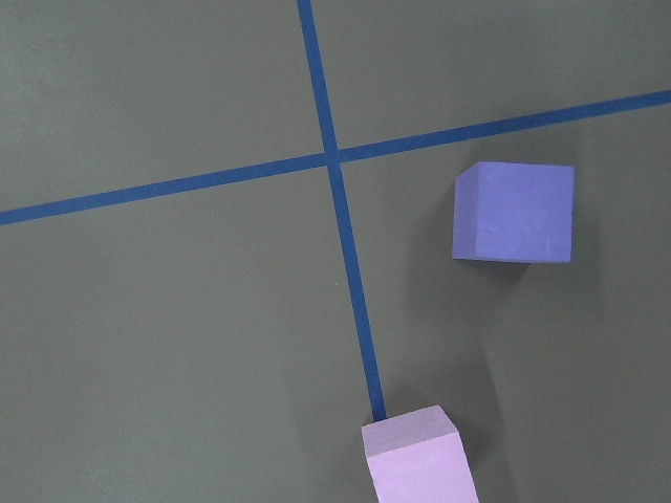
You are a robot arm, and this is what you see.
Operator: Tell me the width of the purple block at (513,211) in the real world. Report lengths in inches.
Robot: approx. 3 in
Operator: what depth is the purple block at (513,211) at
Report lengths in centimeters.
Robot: approx. 30 cm
